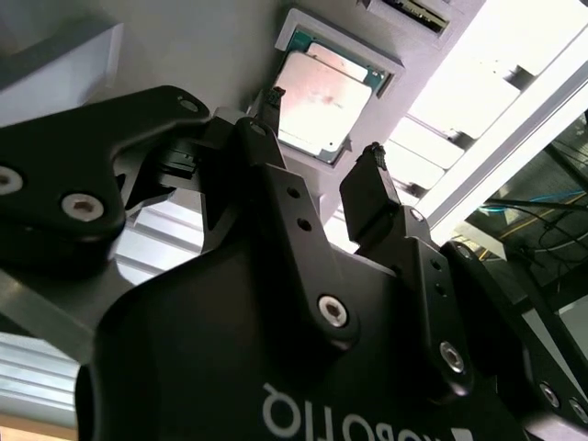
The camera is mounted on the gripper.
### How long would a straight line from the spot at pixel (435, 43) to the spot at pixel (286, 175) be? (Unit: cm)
About 9.4 cm, straight-line.

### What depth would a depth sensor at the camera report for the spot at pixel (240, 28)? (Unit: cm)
It's roughly 16.5 cm from the lens.

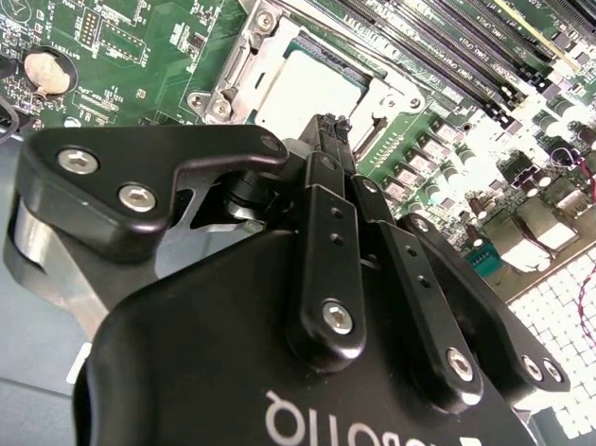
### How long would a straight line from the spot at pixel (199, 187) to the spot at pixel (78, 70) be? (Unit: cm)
About 13.1 cm, straight-line.

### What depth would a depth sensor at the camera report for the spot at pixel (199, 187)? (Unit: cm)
It's roughly 10.1 cm from the lens.

